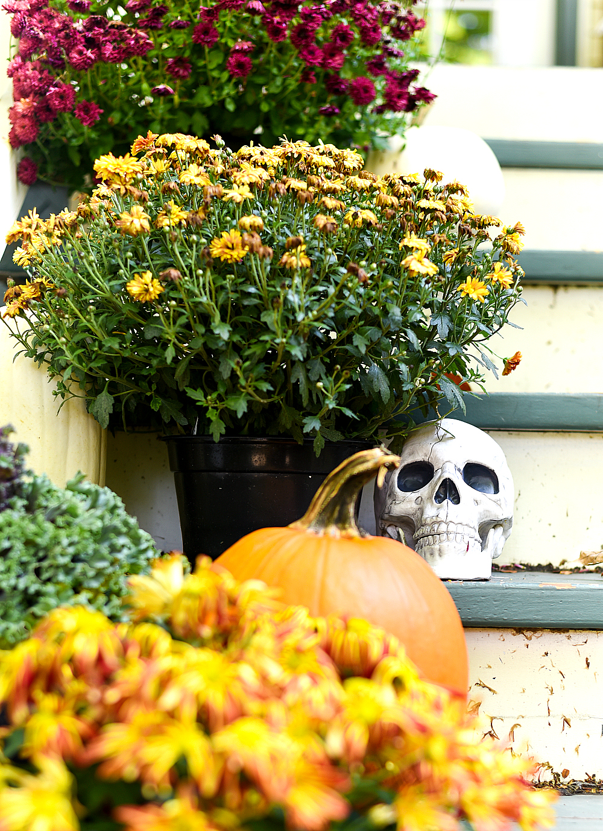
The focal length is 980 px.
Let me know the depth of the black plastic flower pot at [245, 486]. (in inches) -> Depth: 41.7 inches.
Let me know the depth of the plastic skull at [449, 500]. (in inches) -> Depth: 43.5 inches.
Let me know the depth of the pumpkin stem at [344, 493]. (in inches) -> Depth: 34.4 inches.
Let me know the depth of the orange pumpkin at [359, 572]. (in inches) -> Depth: 33.4 inches.
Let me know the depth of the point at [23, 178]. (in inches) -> Depth: 52.5 inches.
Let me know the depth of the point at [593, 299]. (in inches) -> Depth: 54.6 inches.
